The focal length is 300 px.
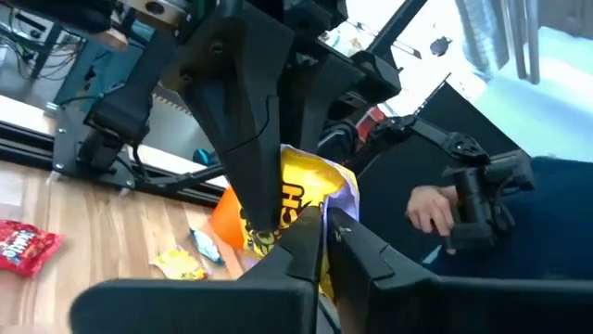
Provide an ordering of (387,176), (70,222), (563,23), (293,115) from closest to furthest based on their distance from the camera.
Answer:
(293,115), (70,222), (387,176), (563,23)

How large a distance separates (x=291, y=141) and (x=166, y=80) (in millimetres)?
61

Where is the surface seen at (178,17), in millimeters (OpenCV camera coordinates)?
(-48, -60, 118)

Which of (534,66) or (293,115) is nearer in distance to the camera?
(293,115)

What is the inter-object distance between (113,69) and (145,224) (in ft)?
4.129

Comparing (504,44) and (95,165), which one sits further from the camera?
(504,44)

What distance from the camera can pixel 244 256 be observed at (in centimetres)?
64.2

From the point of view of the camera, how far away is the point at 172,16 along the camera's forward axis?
11.7 cm

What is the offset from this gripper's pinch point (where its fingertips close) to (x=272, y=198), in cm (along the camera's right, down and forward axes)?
(-2.0, -0.8, 1.1)

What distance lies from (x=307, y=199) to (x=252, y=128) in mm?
35

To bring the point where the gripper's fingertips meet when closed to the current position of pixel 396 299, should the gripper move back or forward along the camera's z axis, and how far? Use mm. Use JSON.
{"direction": "back", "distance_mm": 60}

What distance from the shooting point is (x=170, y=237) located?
1.777 ft

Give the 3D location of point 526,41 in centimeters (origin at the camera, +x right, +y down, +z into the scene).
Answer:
(247.6, -139.0, 321.8)

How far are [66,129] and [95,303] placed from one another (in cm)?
65.3

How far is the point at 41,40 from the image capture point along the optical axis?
2.199 meters

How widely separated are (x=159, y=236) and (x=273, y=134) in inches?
19.10

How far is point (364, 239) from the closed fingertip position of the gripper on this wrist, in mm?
33

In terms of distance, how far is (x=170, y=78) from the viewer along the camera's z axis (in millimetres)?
130

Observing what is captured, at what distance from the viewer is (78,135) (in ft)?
1.801

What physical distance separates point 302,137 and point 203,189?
617mm

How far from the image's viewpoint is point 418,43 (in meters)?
3.623

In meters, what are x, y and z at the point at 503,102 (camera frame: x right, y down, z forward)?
(2.350, -0.768, 3.405)

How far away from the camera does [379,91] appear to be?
0.597ft

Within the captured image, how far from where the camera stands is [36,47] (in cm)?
212.5

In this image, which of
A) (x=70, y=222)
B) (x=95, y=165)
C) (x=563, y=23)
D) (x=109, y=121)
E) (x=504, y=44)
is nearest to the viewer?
(x=70, y=222)

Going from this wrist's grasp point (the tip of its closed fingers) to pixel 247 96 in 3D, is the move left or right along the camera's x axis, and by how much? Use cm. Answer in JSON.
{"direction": "left", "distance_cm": 3.0}

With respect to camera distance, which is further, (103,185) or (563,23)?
(563,23)
